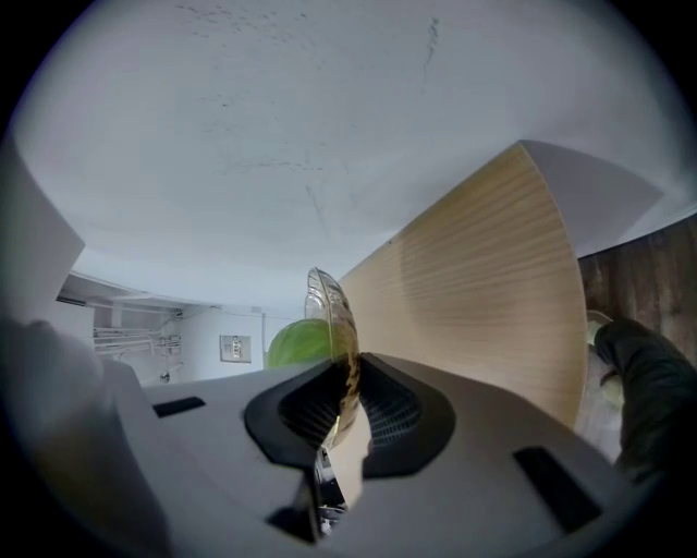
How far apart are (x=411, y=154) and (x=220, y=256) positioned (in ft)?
1.163

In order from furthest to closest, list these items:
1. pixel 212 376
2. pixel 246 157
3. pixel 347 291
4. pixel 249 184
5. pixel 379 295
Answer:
pixel 212 376
pixel 347 291
pixel 379 295
pixel 249 184
pixel 246 157

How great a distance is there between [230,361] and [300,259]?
120.18 inches

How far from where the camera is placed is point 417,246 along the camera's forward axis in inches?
7.55

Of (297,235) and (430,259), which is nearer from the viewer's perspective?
(430,259)

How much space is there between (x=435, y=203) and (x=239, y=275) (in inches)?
19.78

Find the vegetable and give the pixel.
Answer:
(296,342)

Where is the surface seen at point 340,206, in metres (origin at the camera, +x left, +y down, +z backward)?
(0.014, -0.076, -0.166)

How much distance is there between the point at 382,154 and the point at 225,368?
337.8 cm

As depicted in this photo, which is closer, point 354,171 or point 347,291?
point 354,171

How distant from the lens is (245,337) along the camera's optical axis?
2.388m

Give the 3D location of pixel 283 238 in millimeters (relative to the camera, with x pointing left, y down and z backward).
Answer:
(103, -59, -229)

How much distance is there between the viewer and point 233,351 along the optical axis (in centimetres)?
226.1

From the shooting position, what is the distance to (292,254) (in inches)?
11.58

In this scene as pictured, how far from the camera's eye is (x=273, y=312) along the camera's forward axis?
2.646 meters

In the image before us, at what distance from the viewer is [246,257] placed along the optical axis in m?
0.293

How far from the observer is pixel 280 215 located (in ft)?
0.562

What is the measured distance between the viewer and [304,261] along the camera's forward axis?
335mm
